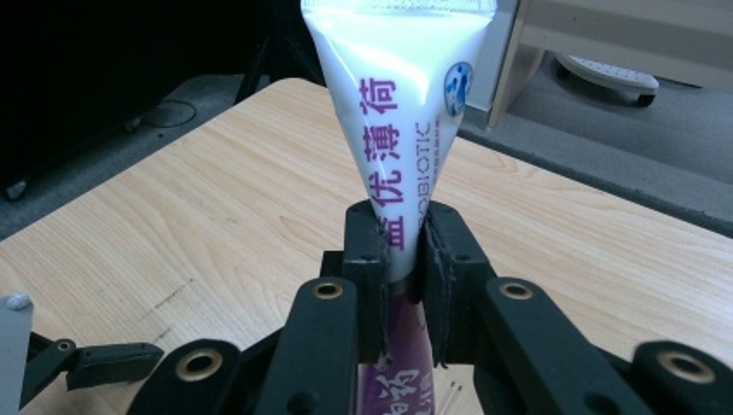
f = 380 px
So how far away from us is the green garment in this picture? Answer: I can't tell, because I don't see any green garment.
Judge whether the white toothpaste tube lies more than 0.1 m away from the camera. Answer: No.
